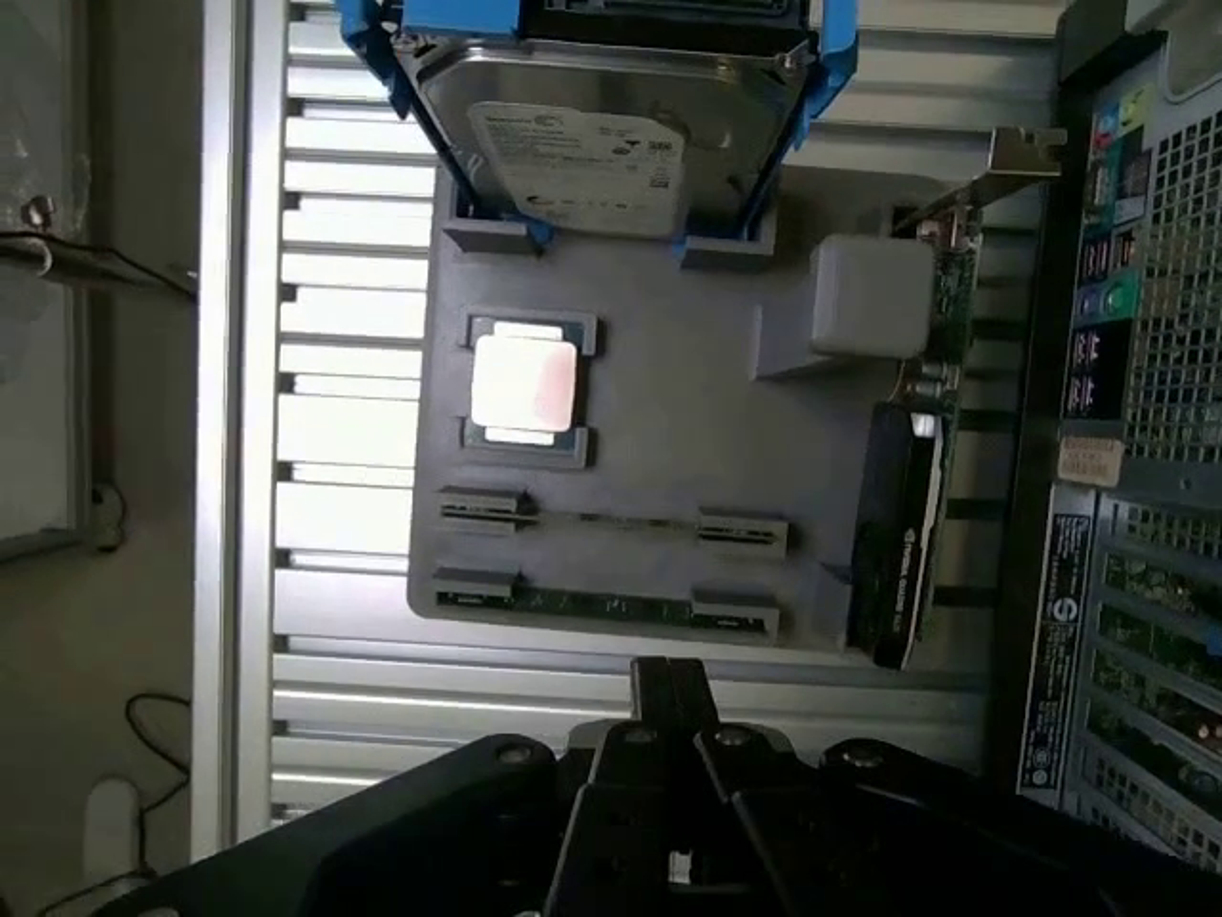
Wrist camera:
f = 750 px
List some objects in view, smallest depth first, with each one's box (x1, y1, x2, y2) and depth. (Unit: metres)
- blue drive bracket: [743, 0, 859, 239], 0.159 m
- blue drive bracket: [334, 0, 416, 118], 0.167 m
- gray plastic block: [754, 235, 936, 378], 0.183 m
- silver hard drive: [397, 38, 810, 239], 0.215 m
- black graphics card: [848, 403, 943, 669], 0.254 m
- gray plastic block: [680, 203, 777, 273], 0.290 m
- gray plastic block: [435, 170, 542, 256], 0.293 m
- gray plastic block: [441, 487, 525, 537], 0.304 m
- gray plastic block: [697, 508, 789, 560], 0.306 m
- gray plastic block: [430, 567, 517, 602], 0.310 m
- gray plastic block: [464, 308, 600, 357], 0.311 m
- gray plastic block: [691, 588, 781, 640], 0.312 m
- gray plastic block: [460, 418, 592, 470], 0.315 m

